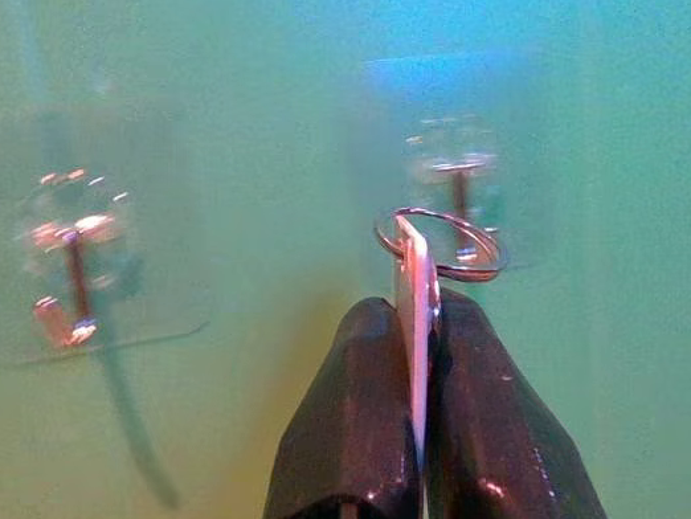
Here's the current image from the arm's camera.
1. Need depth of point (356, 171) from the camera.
13.2 cm
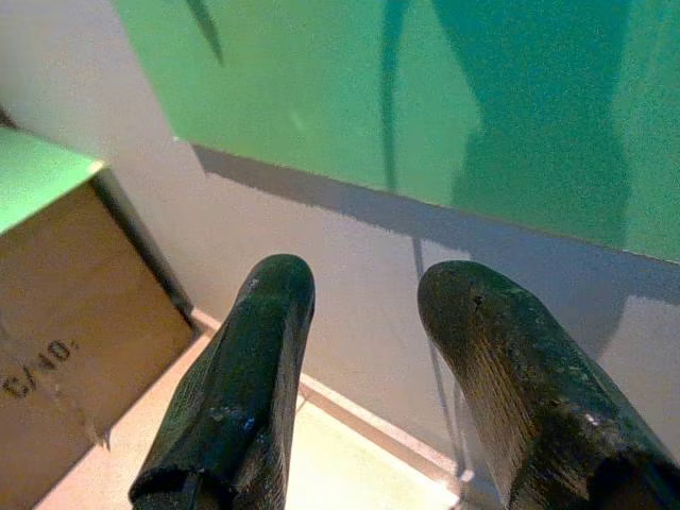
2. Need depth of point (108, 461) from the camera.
87.9 cm
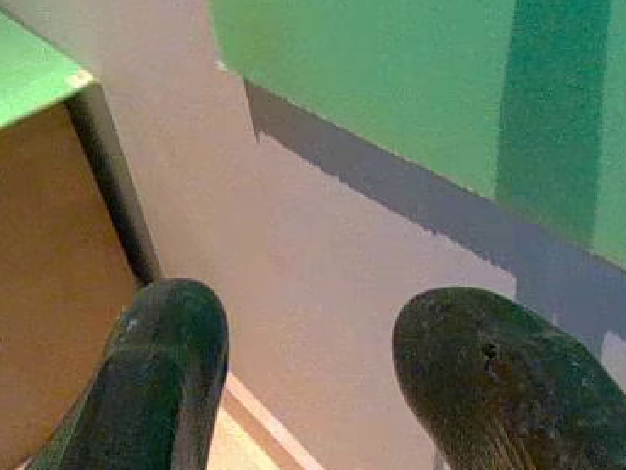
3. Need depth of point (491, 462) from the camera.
7.5 cm
